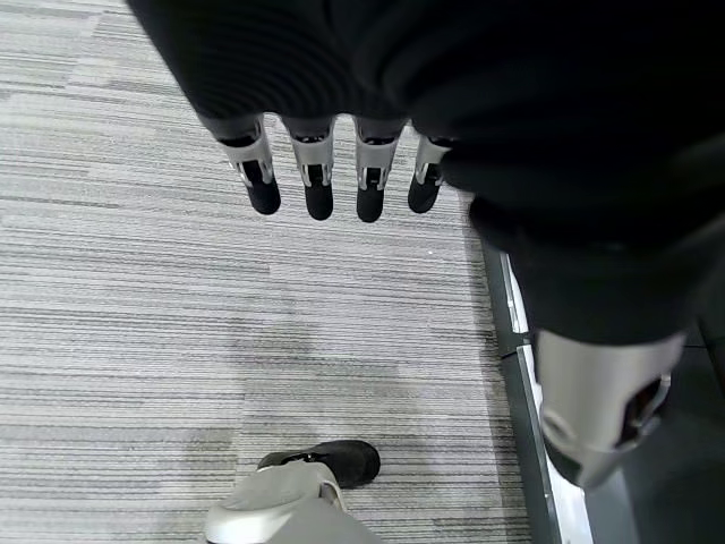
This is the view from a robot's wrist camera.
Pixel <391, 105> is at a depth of 0.069 meters.
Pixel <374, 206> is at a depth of 0.180 meters.
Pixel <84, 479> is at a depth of 0.493 meters.
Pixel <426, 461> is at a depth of 0.581 meters.
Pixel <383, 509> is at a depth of 0.546 meters.
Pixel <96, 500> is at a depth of 0.488 meters.
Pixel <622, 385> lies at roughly 0.054 meters from the camera.
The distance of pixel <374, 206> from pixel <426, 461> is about 0.523 meters.
